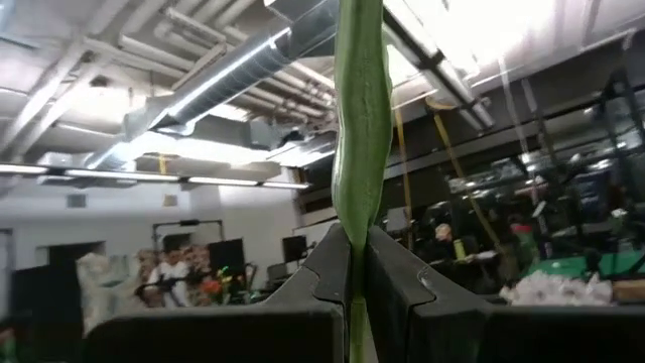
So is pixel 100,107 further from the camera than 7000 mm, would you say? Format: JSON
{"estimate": false}

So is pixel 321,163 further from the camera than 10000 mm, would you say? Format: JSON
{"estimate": false}

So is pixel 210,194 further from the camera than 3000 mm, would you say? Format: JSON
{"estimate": true}

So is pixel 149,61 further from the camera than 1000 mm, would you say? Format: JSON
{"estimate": true}

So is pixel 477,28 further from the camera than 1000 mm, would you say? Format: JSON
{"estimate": true}

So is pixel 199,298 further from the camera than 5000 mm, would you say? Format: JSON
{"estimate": false}

